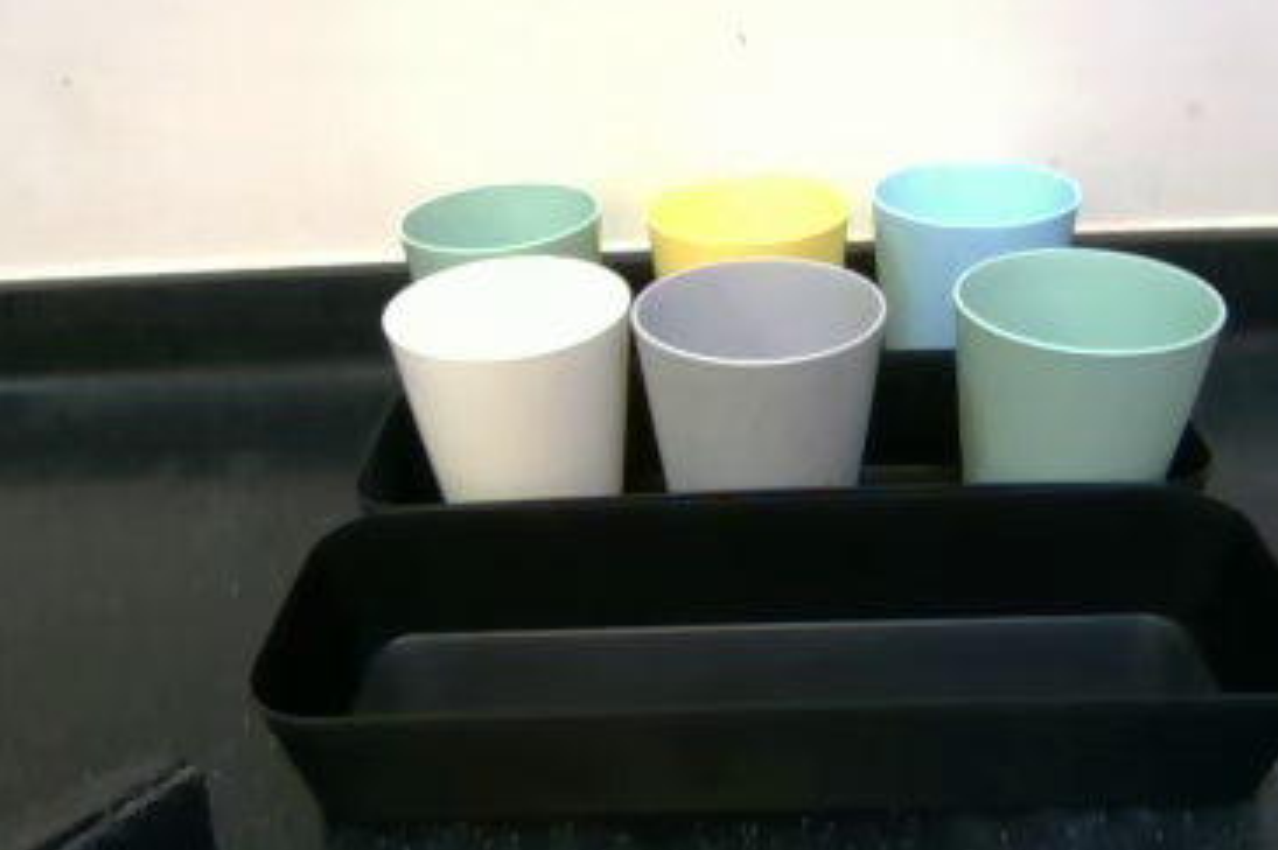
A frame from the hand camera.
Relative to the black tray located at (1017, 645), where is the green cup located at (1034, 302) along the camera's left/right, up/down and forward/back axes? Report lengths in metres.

0.015 to the right, 0.105 up, 0.031 forward

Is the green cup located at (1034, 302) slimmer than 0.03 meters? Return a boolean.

False

